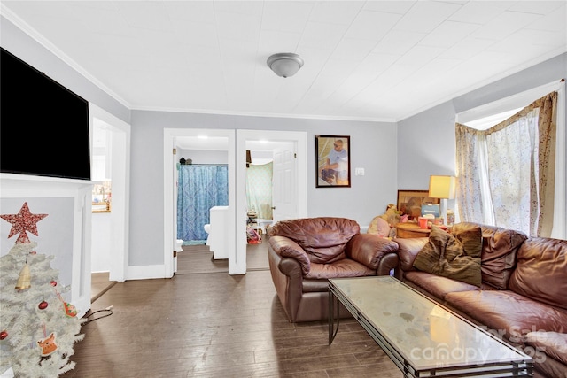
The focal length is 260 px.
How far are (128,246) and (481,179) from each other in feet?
15.1

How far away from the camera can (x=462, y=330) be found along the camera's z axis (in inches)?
57.7

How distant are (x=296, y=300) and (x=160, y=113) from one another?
319 centimetres

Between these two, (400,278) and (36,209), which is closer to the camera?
(36,209)

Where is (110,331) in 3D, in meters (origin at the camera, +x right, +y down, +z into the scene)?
(-1.55, 1.28, 2.32)

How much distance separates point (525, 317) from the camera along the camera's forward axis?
1645 mm

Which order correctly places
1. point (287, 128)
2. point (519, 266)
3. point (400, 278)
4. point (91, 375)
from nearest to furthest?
point (91, 375) → point (519, 266) → point (400, 278) → point (287, 128)

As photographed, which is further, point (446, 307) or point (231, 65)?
point (231, 65)

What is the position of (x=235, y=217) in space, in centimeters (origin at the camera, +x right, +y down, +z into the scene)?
(-73, 43, 390)

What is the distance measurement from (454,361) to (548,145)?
7.37 feet

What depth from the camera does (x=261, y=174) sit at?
25.0 feet

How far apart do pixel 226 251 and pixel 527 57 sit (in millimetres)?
4600

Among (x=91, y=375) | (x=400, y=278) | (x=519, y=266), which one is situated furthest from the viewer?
(x=400, y=278)

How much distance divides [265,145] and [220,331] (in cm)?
481

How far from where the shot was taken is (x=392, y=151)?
4434 mm

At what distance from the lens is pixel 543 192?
2.32 meters

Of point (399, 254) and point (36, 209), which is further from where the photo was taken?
point (399, 254)

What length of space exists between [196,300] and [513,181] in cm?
360

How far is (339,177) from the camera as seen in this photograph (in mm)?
4273

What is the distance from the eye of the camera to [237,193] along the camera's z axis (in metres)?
3.91

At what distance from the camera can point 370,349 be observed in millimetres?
2039

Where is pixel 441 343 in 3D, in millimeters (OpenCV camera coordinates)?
(815, 799, 1333)

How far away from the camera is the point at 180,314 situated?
2.62 metres
